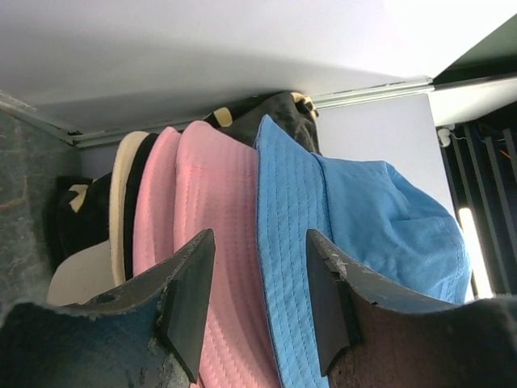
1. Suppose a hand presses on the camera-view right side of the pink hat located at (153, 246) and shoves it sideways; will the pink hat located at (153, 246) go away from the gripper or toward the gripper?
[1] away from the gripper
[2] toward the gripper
1
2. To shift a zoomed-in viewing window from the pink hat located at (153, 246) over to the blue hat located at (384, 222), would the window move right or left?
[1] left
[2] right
2
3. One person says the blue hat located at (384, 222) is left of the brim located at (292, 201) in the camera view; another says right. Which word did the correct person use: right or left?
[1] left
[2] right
2
